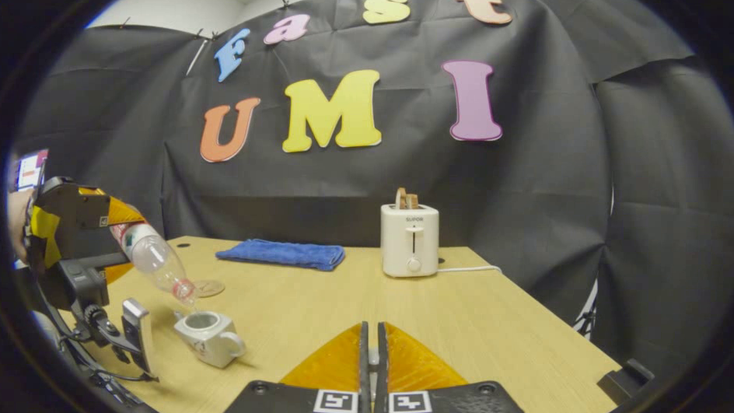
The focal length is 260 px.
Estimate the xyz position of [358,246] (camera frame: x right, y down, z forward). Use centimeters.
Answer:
(-2.9, 14.8, 79.2)

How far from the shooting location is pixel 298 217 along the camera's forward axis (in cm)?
81.3

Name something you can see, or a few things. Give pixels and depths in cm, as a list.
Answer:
- wooden table (500, 334): 25.4 cm
- folded blue cloth (282, 253): 64.1 cm
- white toaster (410, 239): 50.8 cm

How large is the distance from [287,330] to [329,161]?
61.4cm

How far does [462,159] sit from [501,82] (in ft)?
1.04

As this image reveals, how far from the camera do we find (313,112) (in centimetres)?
80.0

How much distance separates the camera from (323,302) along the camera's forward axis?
1.305ft

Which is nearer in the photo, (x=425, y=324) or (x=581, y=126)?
(x=425, y=324)

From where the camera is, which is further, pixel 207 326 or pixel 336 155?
pixel 336 155

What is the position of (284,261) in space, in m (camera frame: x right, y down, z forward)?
(-0.213, 0.160, 0.603)

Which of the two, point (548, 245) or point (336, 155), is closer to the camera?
point (548, 245)

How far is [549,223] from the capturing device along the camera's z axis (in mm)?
577

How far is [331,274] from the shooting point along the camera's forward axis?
0.55 metres

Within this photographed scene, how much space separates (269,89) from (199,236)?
77.8 centimetres

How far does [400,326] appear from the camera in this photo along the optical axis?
1.027ft

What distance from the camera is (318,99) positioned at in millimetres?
793

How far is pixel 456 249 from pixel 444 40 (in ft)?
2.64

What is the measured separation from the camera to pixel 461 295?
0.40m
